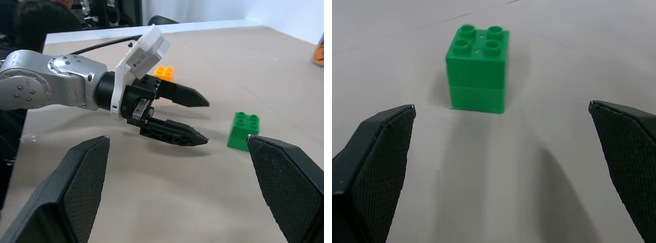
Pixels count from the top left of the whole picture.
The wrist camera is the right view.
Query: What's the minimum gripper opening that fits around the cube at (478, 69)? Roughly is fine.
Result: ~31 mm
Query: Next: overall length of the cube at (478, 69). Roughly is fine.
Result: ~48 mm
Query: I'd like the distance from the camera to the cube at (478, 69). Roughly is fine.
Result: ~132 mm
